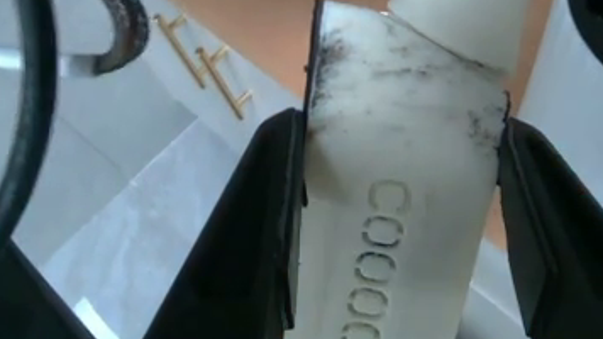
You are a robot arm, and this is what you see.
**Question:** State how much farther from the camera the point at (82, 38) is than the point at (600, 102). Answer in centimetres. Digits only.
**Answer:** 81.7

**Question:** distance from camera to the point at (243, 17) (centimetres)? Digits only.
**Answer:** 55.0

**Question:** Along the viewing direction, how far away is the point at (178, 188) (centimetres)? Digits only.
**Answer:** 139.6

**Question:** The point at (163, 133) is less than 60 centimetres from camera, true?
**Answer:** Nope

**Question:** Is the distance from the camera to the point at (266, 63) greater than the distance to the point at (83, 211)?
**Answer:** Nope

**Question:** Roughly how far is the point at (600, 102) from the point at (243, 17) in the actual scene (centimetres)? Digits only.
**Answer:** 38.8

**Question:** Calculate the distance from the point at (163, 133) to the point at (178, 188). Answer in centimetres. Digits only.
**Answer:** 14.5

